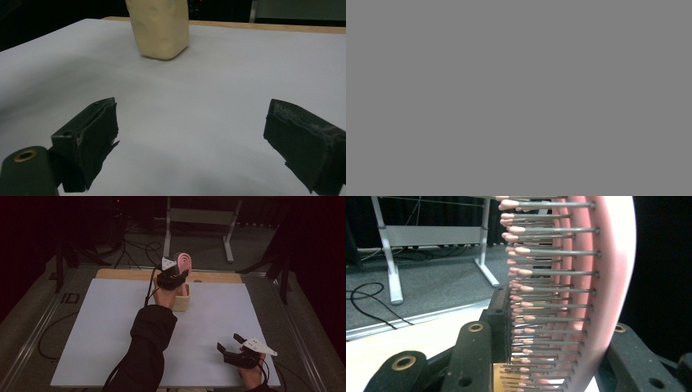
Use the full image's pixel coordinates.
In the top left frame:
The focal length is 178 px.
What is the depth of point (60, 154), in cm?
6.4
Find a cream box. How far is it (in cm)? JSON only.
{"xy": [161, 28], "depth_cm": 27.6}
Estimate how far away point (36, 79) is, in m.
0.326
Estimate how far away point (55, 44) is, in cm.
46.4
